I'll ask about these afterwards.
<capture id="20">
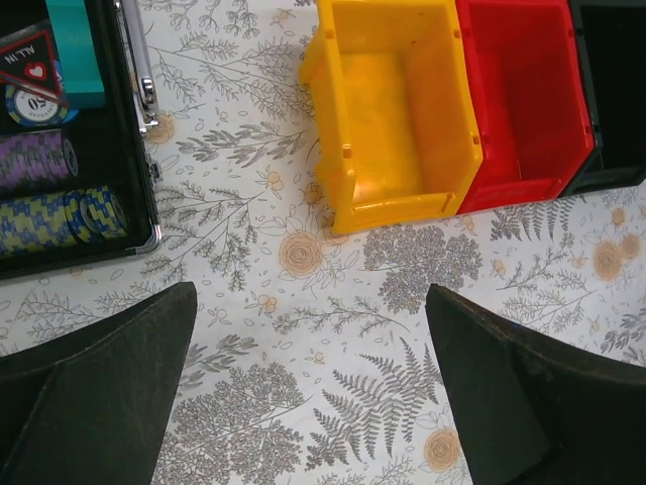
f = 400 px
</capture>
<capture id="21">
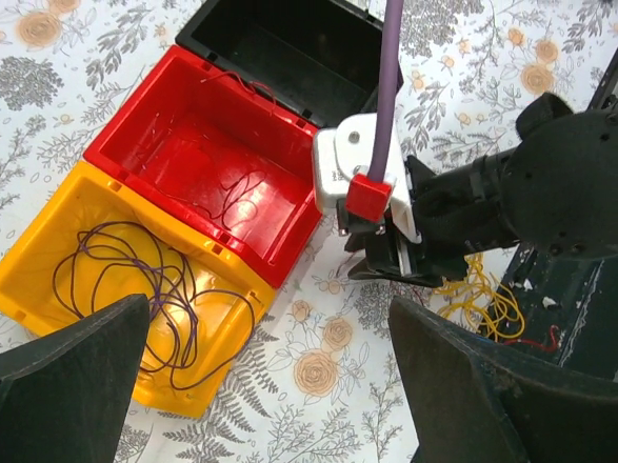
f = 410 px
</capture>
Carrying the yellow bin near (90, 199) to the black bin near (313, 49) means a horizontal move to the right in the frame.
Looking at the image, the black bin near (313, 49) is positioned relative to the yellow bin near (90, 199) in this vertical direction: up.
